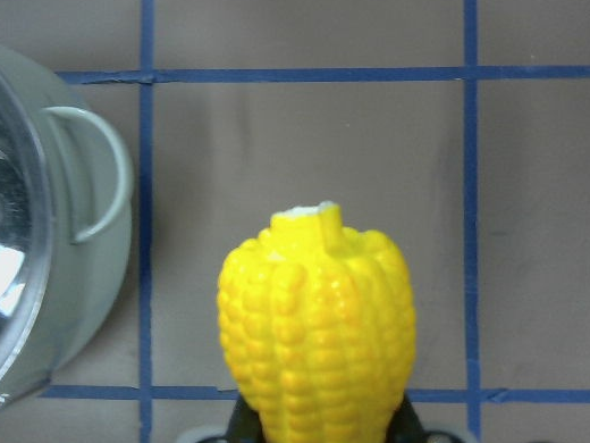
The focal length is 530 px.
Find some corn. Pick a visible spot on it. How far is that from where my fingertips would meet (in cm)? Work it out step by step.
Where the fingertips would meet: at (318, 401), depth ≈ 16.0 cm
Corn: at (315, 295), depth ≈ 11.6 cm
Ahead = object depth − fingertip depth = 11.6 − 16.0 = -4.4 cm
Right of the fingertips ≈ -0.4 cm
Down from the fingertips ≈ -3.9 cm
Total distance = √(ahead² + right² + down²) = √((-4.4)² + (-0.4)² + (-3.9)²) = 5.9 cm
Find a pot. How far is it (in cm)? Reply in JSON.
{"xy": [23, 175], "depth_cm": 26.9}
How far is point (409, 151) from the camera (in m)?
0.389
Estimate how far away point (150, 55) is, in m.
0.397
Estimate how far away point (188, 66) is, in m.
0.395
